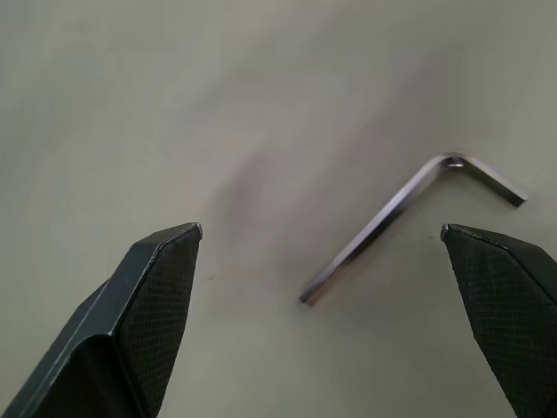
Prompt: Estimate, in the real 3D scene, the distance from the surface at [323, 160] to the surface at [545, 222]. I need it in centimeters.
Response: 7.1

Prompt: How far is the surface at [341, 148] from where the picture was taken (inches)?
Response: 4.9

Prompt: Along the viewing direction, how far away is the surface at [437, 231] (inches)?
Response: 4.3

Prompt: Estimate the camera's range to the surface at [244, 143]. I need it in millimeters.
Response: 137

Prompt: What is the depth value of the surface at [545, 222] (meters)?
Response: 0.105

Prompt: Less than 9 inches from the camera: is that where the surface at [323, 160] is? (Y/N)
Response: Y

